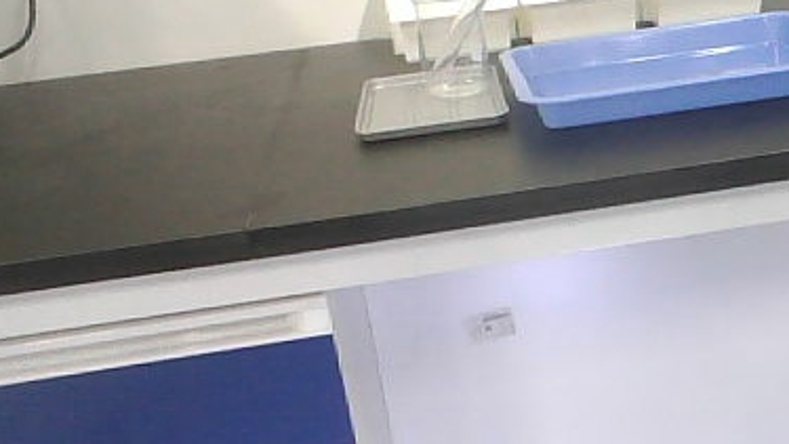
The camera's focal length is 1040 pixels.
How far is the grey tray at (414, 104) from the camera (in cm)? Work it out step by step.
Real size: about 14.7 cm
Edge pixels: (358, 111), (502, 94)
Apparent size = sqrt((502 - 358)^2 + (111 - 94)^2) = 145 px
Distance = focal length * real size / apparent size = 1040 * 14.7 / 145 = 105.4 cm
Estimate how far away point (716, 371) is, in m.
1.308
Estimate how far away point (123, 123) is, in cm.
112.5
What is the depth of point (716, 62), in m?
1.097
